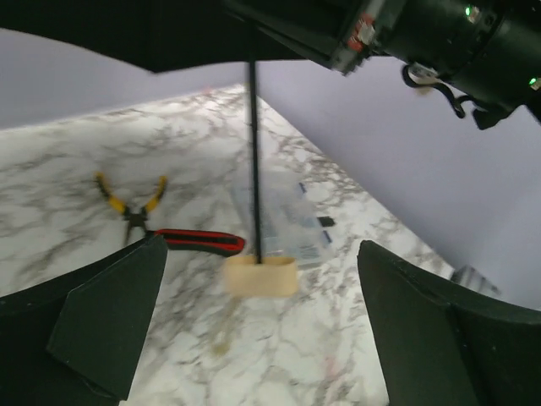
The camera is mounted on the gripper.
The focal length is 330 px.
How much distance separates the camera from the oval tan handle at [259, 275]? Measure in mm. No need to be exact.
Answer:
227
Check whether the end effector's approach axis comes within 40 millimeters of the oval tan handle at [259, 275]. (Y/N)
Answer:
N.
